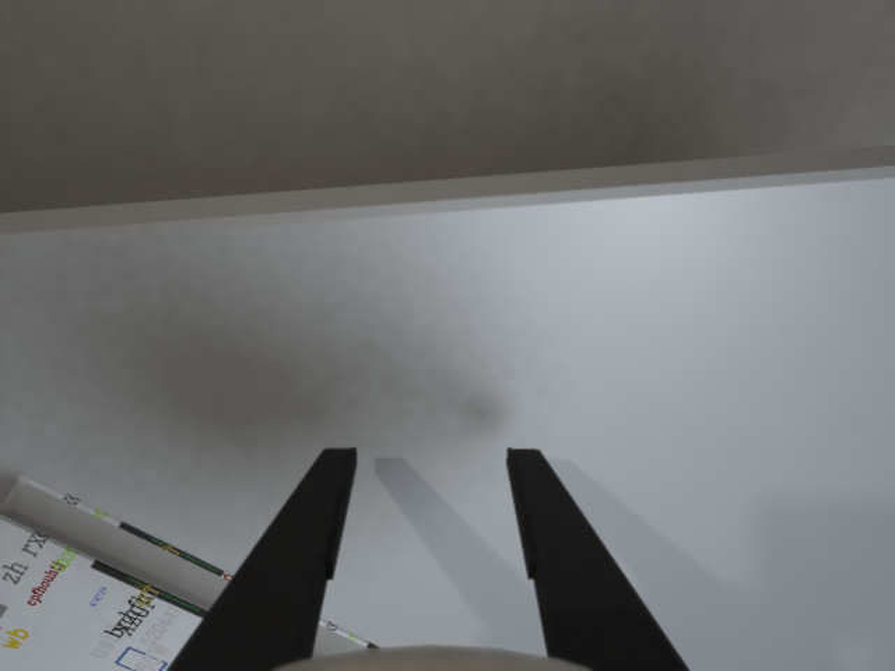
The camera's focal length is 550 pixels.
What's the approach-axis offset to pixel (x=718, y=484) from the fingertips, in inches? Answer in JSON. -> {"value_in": 0.5}
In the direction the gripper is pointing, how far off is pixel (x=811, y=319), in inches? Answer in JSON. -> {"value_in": 0.5}
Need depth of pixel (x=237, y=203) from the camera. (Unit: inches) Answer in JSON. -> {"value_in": 4.9}
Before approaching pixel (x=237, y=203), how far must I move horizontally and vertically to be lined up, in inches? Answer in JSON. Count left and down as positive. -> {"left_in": 1.7, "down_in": -2.0}
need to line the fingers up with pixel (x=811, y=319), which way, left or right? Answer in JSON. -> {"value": "right"}
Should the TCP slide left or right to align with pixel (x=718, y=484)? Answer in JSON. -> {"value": "right"}
